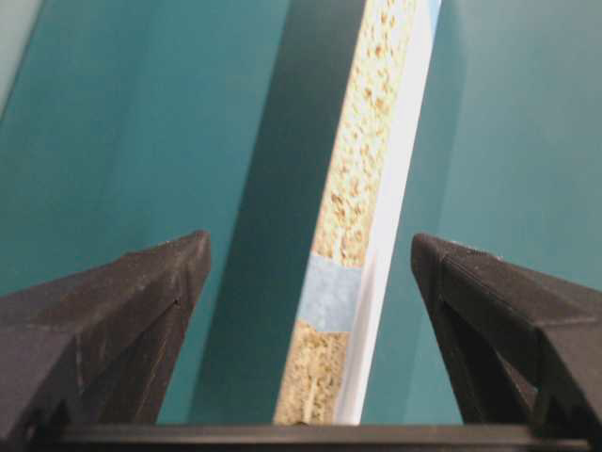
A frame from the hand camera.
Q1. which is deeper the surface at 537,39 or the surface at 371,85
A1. surface at 537,39

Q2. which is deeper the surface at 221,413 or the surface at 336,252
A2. surface at 221,413

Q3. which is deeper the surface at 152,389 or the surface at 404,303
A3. surface at 404,303

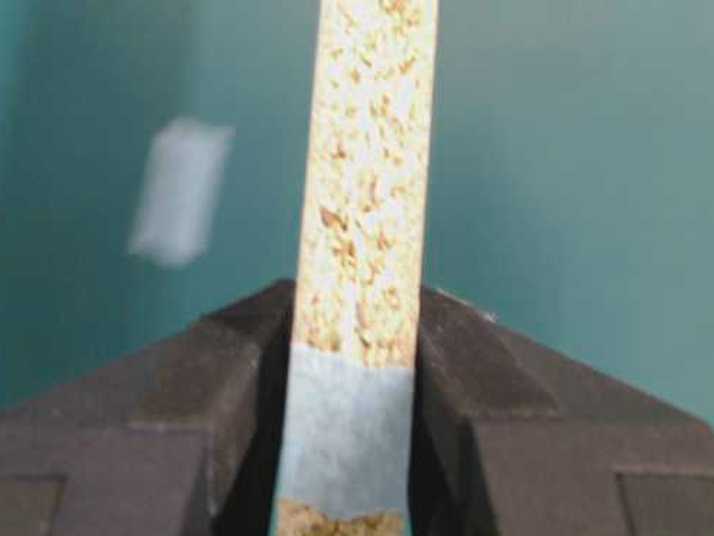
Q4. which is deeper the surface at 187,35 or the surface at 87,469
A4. surface at 187,35

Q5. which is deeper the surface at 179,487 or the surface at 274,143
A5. surface at 274,143

